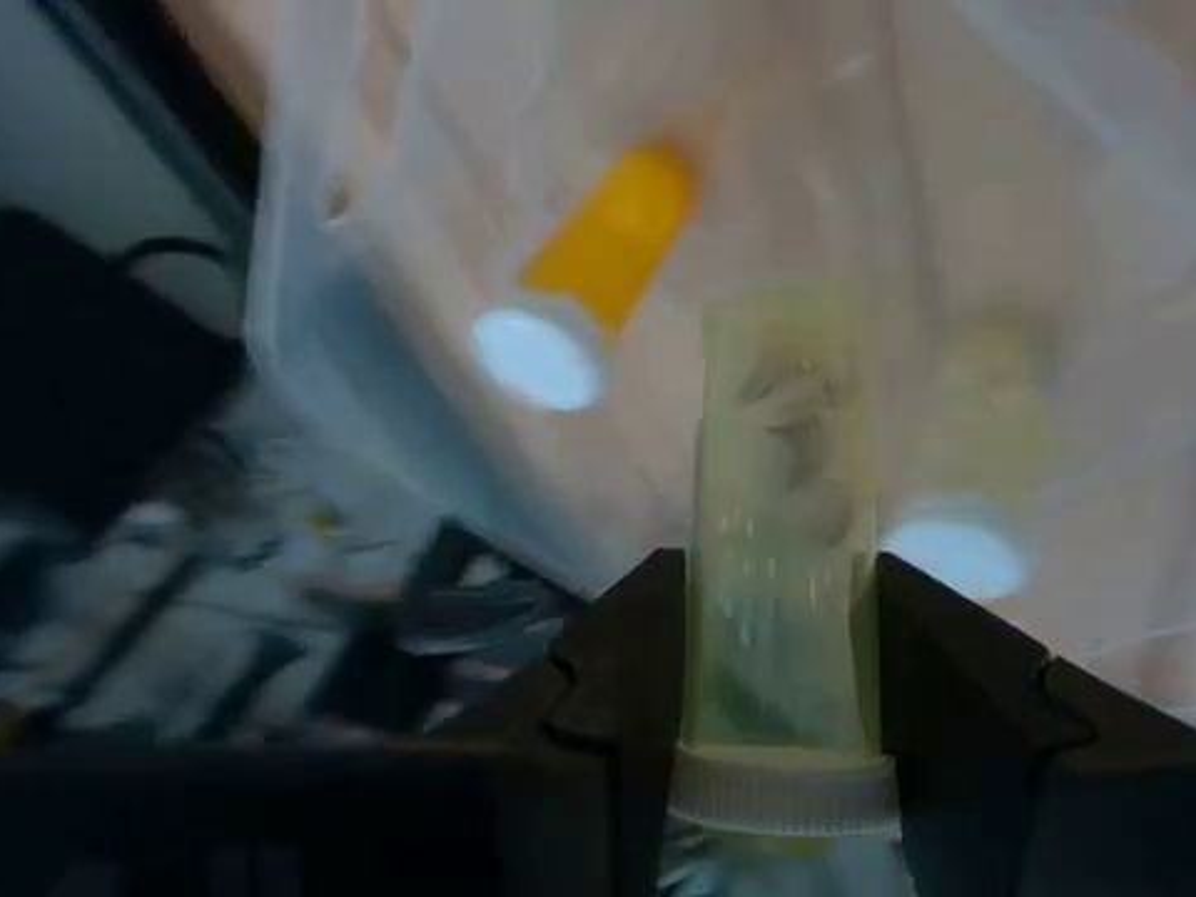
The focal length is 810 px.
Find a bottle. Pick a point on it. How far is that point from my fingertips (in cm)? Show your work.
Where the fingertips would meet: pixel (783, 597), depth: about 11.0 cm
Bottle: pixel (778, 586), depth: about 9.5 cm
Forward = object depth - fingertip depth = 9.5 - 11.0 = -1.5 cm
Right of the fingertips: about -0.2 cm
Down from the fingertips: about -0.4 cm
Straight-line distance = sqrt(forward^2 + right^2 + down^2) = sqrt((-1.5)^2 + (-0.2)^2 + (-0.4)^2) = 1.6 cm
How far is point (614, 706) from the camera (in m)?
0.065
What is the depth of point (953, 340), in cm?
19.9
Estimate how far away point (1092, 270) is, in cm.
17.3
